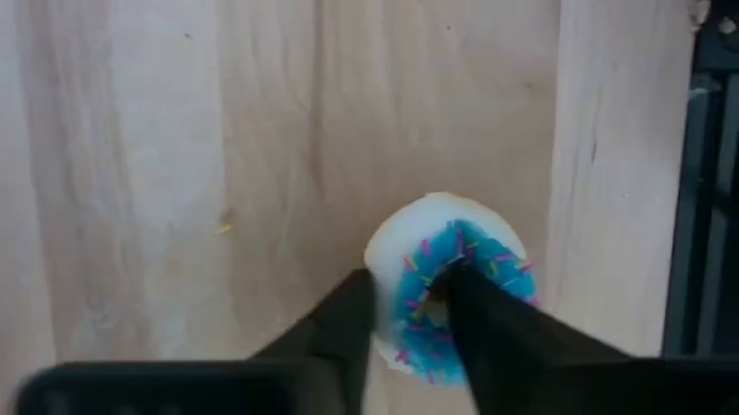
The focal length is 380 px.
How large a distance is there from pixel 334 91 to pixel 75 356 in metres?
0.107

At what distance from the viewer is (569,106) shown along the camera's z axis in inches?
4.50

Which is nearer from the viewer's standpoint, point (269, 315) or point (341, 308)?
point (341, 308)

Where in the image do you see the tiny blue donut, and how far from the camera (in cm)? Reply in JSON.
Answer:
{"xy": [471, 244], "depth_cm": 9.8}

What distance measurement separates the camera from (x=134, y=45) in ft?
0.322

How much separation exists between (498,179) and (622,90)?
49 mm

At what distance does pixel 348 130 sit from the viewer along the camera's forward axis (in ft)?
0.353

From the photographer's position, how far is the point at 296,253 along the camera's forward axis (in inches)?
4.35

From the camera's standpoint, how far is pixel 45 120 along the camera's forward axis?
9.8 cm

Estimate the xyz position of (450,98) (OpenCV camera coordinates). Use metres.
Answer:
(0.023, -0.033, 0.110)

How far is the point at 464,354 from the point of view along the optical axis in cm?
8.9

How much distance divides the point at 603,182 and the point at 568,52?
42 millimetres

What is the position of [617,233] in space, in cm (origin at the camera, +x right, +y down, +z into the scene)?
(8.0, 0.7, 12.2)

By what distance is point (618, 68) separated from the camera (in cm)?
11.5

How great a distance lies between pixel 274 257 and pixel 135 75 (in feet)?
0.203

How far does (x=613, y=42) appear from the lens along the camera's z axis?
113 millimetres
